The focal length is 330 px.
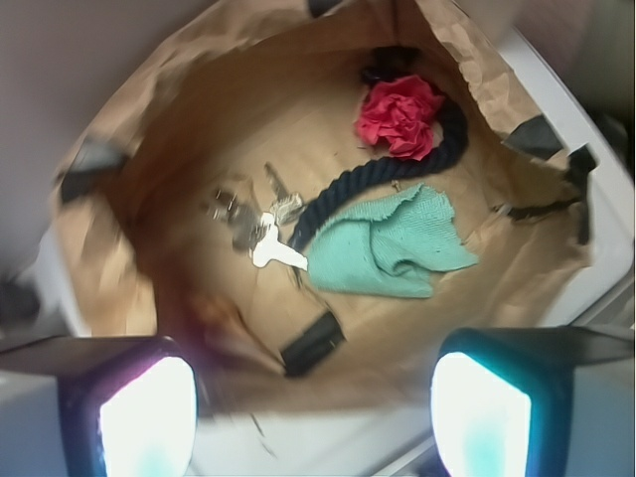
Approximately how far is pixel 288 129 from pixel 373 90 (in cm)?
7.2

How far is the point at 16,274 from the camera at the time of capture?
0.267 meters

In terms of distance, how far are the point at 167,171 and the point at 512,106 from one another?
0.226m

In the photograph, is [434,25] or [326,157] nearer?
[434,25]

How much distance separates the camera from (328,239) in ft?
0.768

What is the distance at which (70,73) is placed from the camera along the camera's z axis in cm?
17.6

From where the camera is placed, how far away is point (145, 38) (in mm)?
180

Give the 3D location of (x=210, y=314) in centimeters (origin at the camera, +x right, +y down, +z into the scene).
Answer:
(-6.3, 4.9, 22.4)

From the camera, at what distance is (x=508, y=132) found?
150 millimetres

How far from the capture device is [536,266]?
0.492 ft

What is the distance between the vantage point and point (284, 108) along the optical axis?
26.0 centimetres

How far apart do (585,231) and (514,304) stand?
0.139ft

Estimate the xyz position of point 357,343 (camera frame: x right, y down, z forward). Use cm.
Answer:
(3.9, 7.2, 23.5)

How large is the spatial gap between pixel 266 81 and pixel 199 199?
0.340 ft

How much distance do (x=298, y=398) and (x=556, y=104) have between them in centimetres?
30.4

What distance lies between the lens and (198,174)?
10.18 inches

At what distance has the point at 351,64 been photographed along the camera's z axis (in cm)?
25.8

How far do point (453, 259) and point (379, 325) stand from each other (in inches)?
2.80

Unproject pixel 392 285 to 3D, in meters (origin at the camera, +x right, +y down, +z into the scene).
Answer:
(0.062, 0.030, 0.227)

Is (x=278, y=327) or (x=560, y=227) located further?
(x=278, y=327)

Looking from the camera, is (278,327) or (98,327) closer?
(98,327)
